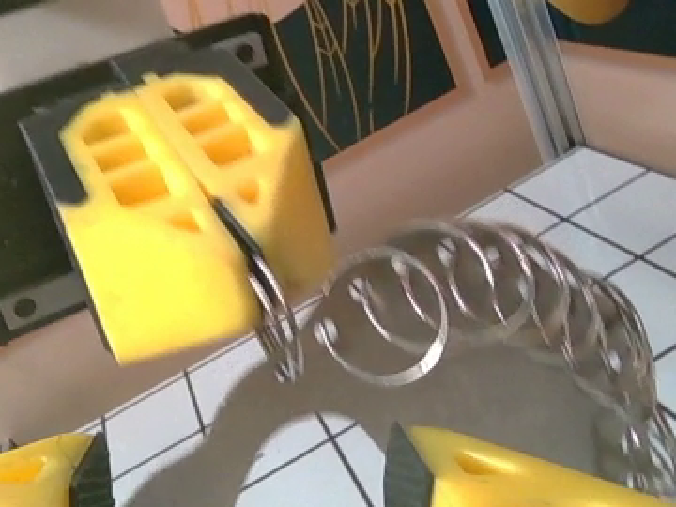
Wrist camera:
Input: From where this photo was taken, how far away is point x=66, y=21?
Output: Roughly 17.0cm
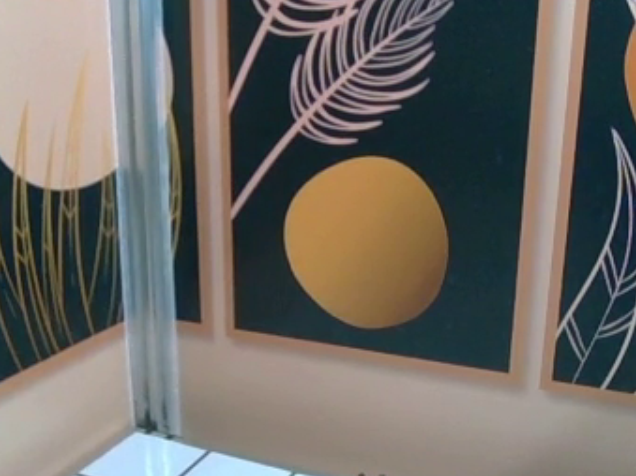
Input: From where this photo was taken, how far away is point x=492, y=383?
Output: Roughly 73.2cm
